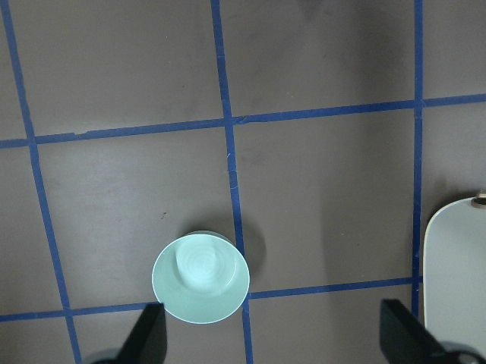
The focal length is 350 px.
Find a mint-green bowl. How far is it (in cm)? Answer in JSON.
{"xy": [200, 273], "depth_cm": 47.4}
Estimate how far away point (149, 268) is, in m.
0.472
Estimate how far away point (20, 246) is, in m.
0.462
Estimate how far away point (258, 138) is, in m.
0.440
